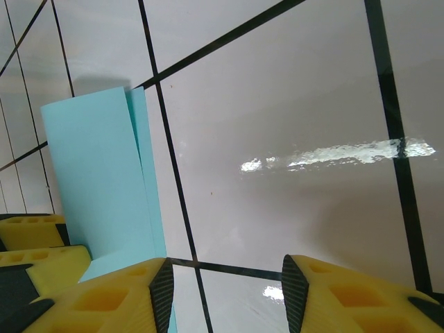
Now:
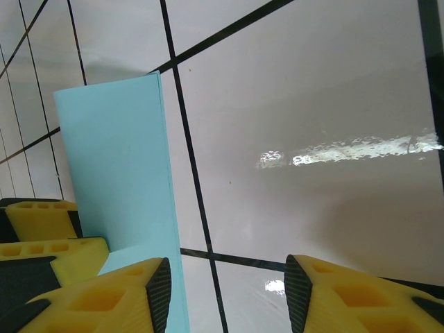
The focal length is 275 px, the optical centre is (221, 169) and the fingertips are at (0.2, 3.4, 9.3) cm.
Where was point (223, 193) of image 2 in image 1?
[205, 201]
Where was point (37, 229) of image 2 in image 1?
[25, 241]
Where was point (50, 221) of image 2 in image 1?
[37, 233]
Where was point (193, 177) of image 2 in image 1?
[176, 186]
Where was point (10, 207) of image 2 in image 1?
[1, 223]
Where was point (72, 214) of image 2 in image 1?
[60, 226]
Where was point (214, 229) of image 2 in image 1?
[198, 236]
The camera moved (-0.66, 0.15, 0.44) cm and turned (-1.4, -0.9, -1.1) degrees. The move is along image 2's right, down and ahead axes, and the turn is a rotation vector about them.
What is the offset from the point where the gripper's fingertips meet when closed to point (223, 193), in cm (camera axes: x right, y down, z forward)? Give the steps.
In image 1: (205, 201)
Lens distortion: small
Corrected for the turn = (205, 201) rotated by (1.4, 0.9, 1.1) degrees = (209, 194)
Parallax in x = 209 - 223 = -14 px
Pixels from centre = 209 - 221 = -12 px
Depth = (focal length * move right - pixels from centre * move ahead) / parallax = (275 * (-0.66) - (-12) * 0.44) / (-14) = (-181.5 - (-5.28)) / (-14) = -176.22 / (-14) = 12.6 cm
Right of the camera = (x - centre x) * depth / focal length = (223 - 221) * 12.6 / 275 = 0.1 cm
Down from the camera = (y - centre y) * depth / focal length = (193 - 169) * 12.6 / 275 = 1.1 cm
Offset = (right, down, depth) - fingertips = (0.1, 1.1, 12.6) - (0.2, 3.4, 9.3) = (-0.1, -2.3, 3.3) cm
Would closing now pinch that exact spot? no
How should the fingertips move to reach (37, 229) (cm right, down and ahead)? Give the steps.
In image 1: (25, 241)
Lens distortion: small
Corrected for the turn = (25, 241) rotated by (1.4, 0.9, 1.1) degrees = (31, 229)
Parallax in x = 31 - 37 = -6 px, too small to triangulate
Estimated depth: about 20.4 cm
Right of the camera: about -13.9 cm
Down from the camera: about 4.5 cm
Offset = (right, down, depth) - fingertips = (-13.9, 4.5, 20.4) - (0.2, 3.4, 9.3) = (-14.1, 1.1, 11.1) cm
Would closing now pinch that exact spot? no
